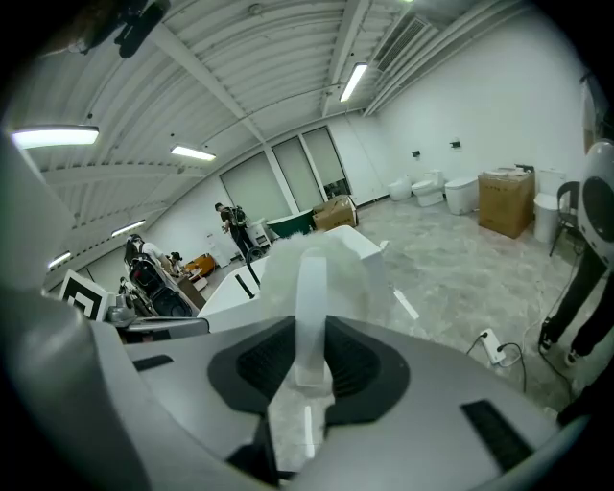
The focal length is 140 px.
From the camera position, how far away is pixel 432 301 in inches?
34.84

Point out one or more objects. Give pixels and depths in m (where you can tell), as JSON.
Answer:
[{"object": "handle", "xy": [310, 315]}, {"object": "bathtub", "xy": [222, 293], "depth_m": 1.277}]

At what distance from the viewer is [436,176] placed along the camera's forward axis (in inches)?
83.54

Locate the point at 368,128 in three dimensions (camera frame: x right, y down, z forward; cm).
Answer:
(169.7, -332.9, 331.2)

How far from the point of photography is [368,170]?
373.9 cm

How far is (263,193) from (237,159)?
128.4 cm

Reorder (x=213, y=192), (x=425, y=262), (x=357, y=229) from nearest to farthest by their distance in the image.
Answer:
(x=425, y=262), (x=357, y=229), (x=213, y=192)

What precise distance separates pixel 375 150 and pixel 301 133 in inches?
84.99

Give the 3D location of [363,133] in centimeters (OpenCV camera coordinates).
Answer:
(152.8, -318.3, 339.3)

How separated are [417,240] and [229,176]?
4.830 meters

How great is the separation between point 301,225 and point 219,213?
268.8 cm

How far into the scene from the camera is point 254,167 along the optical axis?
12.405 ft

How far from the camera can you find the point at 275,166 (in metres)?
3.771

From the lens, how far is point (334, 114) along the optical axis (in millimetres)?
3099

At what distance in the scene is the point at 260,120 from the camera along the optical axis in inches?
100.84

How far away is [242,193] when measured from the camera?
157.69 inches

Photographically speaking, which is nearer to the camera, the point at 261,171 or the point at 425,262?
the point at 425,262

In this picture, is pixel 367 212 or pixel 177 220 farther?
pixel 177 220
